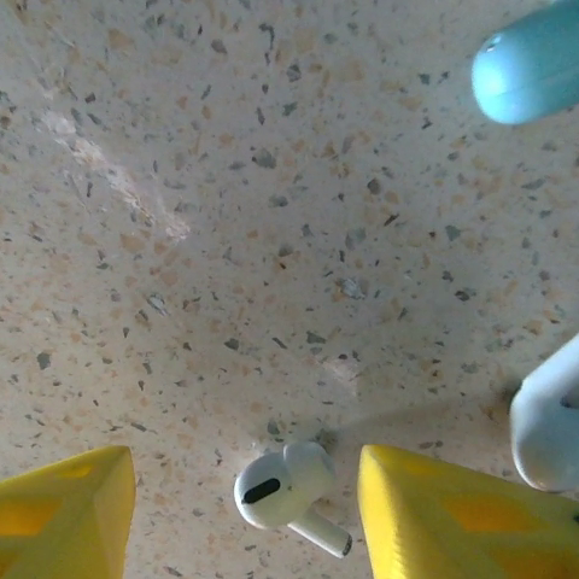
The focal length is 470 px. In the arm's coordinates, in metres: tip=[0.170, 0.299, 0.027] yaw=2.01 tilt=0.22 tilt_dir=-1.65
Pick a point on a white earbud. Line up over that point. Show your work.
White earbud: at (282, 487)
Going straight down, the gripper lands at: (259, 418)
Offset right in the image ≈ 0.007 m
Offset up in the image ≈ -0.010 m
Image right, in the arm's axes = (cos(yaw), sin(yaw)) = (cos(2.01), sin(2.01)) = (-0.425, 0.905)
Image up, in the arm's axes = (-sin(yaw), cos(yaw)) = (-0.905, -0.425)
Move = offset right · image right + offset up · image up = 0.007 · (-0.425, 0.905) + (-0.010) · (-0.905, -0.425) = (0.006, 0.011) m
Goal = tip + move = (0.170, 0.299) + (0.006, 0.011) = (0.176, 0.310) m
Length of the move = √(0.006² + 0.011²) = 0.013 m
Lined up to begin with (within 0.02 m)? 0.013 < 0.02, so yes
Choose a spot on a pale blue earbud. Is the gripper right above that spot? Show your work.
Pale blue earbud: at (557, 57)
Going straight down, the gripper lands at: (259, 418)
Offset right in the image ≈ 0.043 m
Offset up in the image ≈ 0.073 m
Image right, in the arm's axes = (cos(yaw), sin(yaw)) = (cos(2.01), sin(2.01)) = (-0.425, 0.905)
Image up, in the arm's axes = (-sin(yaw), cos(yaw)) = (-0.905, -0.425)
Move = offset right · image right + offset up · image up = 0.043 · (-0.425, 0.905) + 0.073 · (-0.905, -0.425) = (-0.084, 0.008) m
Goal = tip + move = (0.170, 0.299) + (-0.084, 0.008) = (0.086, 0.307) m
Length of the move = √((-0.084)² + 0.008²) = 0.084 m
Lined up (within 0.02 m)? 0.084 ≥ 0.02, so no
